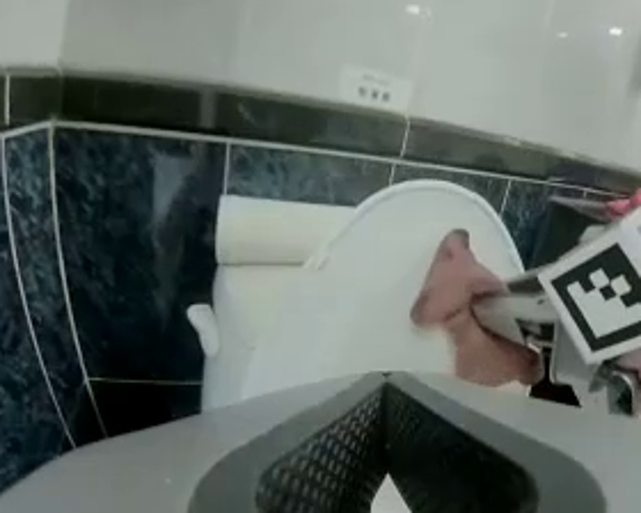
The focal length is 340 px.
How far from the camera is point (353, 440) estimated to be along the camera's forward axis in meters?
0.094

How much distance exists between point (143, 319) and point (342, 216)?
0.334m

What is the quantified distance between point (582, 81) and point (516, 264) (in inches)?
17.23

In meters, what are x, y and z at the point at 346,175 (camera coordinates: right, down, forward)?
(0.035, -0.112, 0.469)

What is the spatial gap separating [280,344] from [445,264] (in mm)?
162

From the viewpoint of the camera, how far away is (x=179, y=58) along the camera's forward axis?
36.3 cm

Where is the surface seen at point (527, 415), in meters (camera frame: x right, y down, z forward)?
(0.050, 0.042, 0.075)

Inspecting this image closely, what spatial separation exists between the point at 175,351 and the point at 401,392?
1.720 feet

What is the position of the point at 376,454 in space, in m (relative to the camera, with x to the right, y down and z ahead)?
(0.016, 0.063, 0.105)

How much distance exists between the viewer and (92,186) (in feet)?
1.351

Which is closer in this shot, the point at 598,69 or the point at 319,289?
the point at 319,289

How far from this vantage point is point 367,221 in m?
0.295

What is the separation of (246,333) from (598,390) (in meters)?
0.309

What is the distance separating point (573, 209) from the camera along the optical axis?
52.3 centimetres

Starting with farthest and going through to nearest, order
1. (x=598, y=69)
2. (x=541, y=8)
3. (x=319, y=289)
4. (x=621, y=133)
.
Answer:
(x=621, y=133), (x=598, y=69), (x=541, y=8), (x=319, y=289)

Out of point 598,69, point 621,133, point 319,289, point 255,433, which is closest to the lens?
point 255,433

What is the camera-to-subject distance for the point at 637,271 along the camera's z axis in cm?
12.7

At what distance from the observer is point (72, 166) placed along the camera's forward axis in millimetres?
395

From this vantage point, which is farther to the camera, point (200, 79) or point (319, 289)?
point (200, 79)

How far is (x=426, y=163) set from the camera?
48.3 centimetres

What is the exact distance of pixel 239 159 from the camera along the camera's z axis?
0.432m

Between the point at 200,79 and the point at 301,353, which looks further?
the point at 200,79

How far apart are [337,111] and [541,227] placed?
467 millimetres
